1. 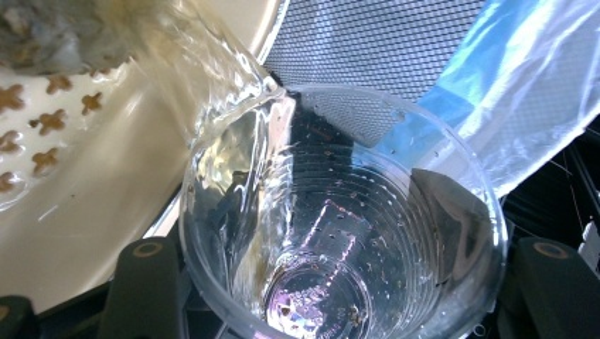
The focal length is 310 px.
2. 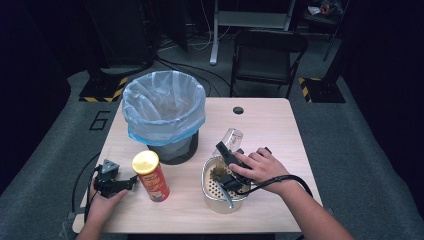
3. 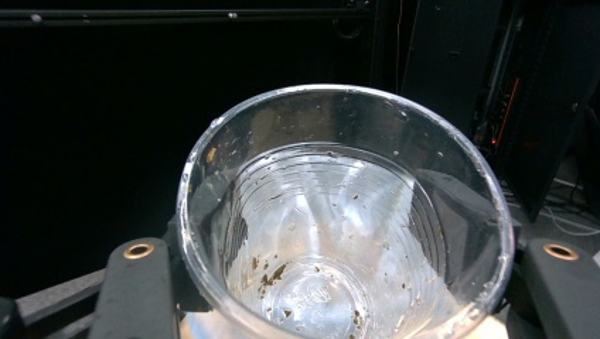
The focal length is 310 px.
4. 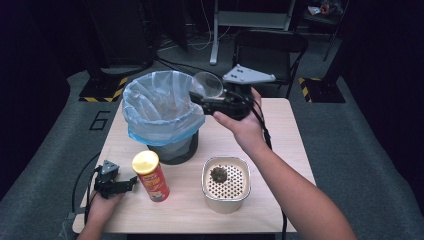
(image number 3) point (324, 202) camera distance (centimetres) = 15.6
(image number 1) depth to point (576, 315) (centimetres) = 5.3
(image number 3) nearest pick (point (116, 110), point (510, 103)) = point (116, 110)
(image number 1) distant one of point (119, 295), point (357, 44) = point (357, 44)
